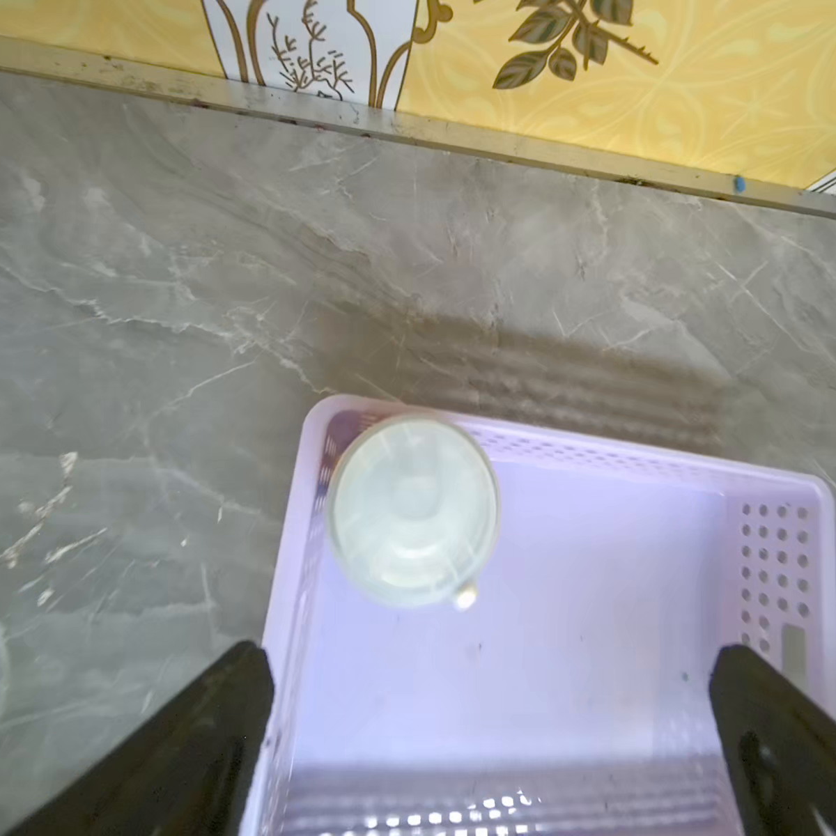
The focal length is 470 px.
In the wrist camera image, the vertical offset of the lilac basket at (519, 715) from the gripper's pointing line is 23 centimetres down.
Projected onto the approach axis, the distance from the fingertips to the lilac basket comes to 13 centimetres.
